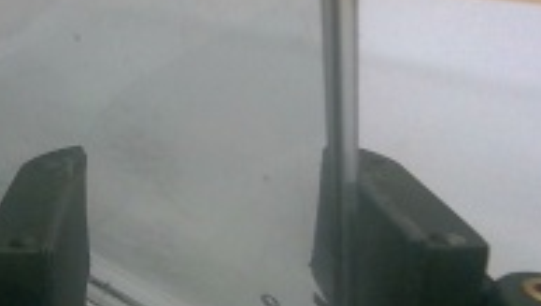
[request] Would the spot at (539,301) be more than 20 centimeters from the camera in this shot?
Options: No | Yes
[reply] No
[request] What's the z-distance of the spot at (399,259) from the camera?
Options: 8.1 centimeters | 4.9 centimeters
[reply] 8.1 centimeters
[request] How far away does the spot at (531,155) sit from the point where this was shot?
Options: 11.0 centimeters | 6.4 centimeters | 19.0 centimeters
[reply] 19.0 centimeters
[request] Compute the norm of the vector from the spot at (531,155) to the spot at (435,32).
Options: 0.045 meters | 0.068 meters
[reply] 0.068 meters
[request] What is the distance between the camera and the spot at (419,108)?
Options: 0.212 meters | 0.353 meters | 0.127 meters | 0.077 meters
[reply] 0.212 meters
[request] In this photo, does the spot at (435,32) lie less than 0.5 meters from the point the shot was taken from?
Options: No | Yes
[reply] Yes
